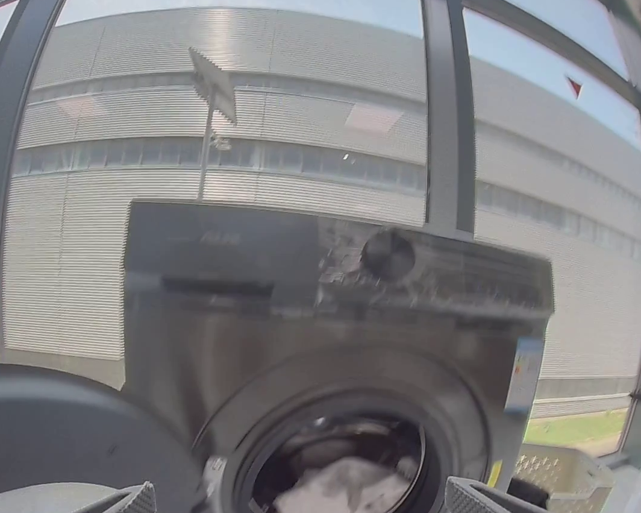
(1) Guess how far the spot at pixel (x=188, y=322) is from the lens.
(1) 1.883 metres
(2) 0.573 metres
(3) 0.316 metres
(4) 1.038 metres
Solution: 3
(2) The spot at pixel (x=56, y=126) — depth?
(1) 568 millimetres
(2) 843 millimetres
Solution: 2
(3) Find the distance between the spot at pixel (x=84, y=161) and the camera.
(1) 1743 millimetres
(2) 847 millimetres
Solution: 2
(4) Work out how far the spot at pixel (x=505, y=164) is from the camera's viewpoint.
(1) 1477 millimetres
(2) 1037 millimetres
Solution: 2
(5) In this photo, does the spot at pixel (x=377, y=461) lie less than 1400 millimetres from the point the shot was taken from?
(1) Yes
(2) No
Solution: 1
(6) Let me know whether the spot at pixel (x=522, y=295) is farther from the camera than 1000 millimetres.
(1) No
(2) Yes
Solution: 1
